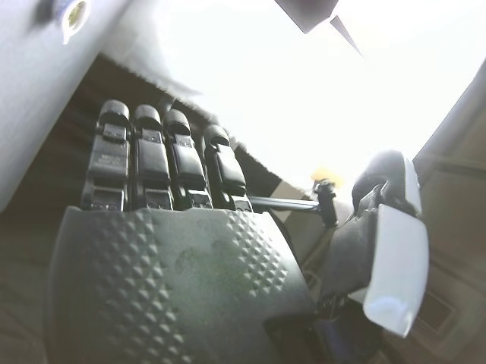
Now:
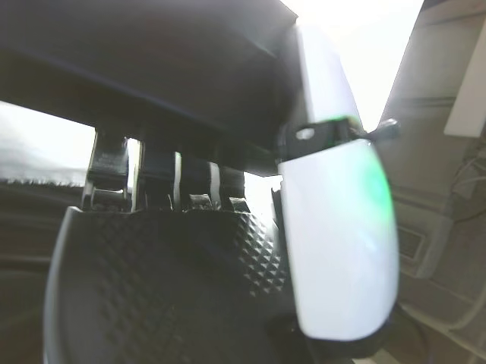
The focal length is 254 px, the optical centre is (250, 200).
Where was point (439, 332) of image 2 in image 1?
out of view
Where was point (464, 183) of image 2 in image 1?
out of view
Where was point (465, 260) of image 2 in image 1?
out of view
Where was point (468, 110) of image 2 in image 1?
out of view
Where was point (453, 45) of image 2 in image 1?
out of view
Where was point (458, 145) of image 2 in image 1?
out of view
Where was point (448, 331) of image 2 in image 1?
out of view
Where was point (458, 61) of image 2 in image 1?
out of view
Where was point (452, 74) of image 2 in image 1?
out of view
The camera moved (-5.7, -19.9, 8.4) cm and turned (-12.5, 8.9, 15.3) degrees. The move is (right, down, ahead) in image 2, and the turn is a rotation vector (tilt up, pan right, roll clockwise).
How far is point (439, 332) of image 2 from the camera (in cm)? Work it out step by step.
Same point in image 1: out of view, so can't triangulate
Estimated depth ~ 178.6 cm
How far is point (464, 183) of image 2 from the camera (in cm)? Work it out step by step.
Same point in image 1: out of view, so can't triangulate
Estimated depth ~ 164.4 cm
